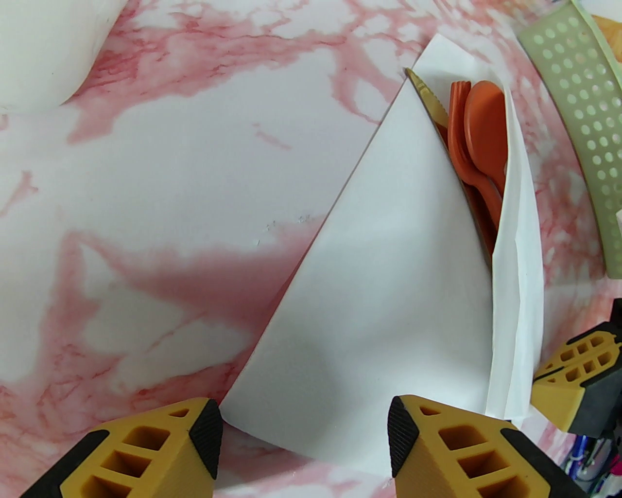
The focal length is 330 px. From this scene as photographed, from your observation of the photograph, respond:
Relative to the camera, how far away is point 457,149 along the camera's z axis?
12.9 centimetres

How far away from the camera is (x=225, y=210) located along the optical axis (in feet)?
0.326

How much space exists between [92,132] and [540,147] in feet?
0.844

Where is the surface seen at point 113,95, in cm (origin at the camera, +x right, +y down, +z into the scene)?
(-6.4, -5.3, 8.7)

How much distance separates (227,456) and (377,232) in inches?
3.82

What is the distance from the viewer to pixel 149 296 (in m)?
0.090

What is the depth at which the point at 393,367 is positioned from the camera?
0.117 meters

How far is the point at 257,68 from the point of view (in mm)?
106

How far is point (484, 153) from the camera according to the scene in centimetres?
12.7

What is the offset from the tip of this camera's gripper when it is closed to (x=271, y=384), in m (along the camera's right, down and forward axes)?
(-0.005, -0.002, 0.009)

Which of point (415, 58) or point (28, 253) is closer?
point (28, 253)

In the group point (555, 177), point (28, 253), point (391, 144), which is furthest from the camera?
point (555, 177)

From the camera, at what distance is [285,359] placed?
0.338 ft

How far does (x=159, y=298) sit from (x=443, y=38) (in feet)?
0.643

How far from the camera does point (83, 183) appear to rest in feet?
0.273

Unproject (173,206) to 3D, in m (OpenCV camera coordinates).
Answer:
(-0.039, -0.013, 0.094)

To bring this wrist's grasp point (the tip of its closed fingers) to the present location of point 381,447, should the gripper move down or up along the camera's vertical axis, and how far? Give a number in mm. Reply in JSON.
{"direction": "down", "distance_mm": 36}

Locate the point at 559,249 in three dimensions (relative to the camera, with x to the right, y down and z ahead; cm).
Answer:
(18.1, 0.0, 17.5)

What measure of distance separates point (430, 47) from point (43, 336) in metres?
0.215

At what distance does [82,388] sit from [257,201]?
0.281ft

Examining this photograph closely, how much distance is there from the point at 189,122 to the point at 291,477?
0.131 m

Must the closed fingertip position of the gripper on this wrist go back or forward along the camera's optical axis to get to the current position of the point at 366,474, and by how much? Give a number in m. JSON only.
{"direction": "forward", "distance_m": 0.019}

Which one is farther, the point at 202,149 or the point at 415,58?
the point at 415,58

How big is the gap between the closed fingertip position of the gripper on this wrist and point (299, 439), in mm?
25

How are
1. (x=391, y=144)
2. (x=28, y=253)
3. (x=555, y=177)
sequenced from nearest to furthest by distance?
1. (x=28, y=253)
2. (x=391, y=144)
3. (x=555, y=177)

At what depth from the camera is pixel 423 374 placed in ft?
0.402

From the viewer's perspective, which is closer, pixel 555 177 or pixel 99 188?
pixel 99 188
